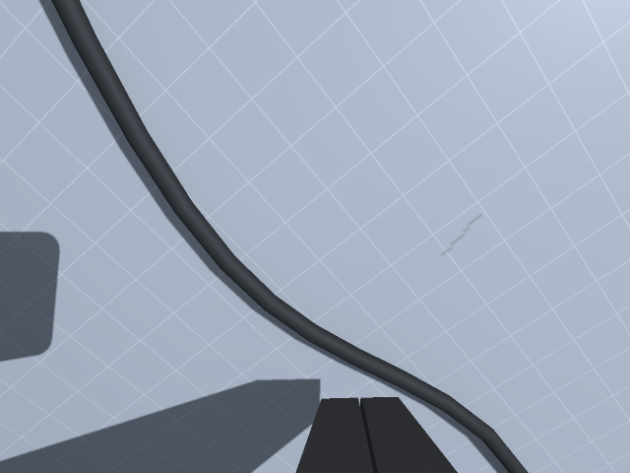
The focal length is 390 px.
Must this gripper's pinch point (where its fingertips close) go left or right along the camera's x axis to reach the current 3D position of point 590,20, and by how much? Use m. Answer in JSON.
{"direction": "right", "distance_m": 0.040}

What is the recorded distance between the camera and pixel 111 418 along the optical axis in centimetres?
9.6

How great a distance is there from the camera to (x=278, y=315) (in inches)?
3.24

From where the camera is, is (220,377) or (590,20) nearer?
(590,20)

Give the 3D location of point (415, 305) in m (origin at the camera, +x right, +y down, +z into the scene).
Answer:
(0.023, 0.016, 0.087)

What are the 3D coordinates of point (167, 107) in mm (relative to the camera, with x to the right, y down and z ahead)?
(-27, -24, 71)

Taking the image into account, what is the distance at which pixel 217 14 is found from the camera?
0.217ft

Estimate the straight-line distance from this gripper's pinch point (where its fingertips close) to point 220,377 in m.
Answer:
0.034

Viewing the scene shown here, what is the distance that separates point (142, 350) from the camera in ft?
0.292

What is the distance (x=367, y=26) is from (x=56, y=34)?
54 millimetres

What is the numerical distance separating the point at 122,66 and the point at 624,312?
0.118 m

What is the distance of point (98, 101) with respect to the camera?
0.070 metres

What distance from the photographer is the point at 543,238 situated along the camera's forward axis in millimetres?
82

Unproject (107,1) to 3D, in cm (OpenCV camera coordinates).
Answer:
(-3.5, -3.9, 6.5)

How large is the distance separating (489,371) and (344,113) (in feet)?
0.230

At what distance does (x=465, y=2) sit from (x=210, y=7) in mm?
44

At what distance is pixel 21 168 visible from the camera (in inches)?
2.92

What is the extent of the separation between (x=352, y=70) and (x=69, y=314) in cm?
7.9

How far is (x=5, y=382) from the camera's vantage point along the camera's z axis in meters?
0.091

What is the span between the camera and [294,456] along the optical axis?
102 millimetres

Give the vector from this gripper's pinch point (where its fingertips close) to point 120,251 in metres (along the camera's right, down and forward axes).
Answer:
(-0.049, -0.034, 0.002)

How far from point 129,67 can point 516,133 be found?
7.3cm
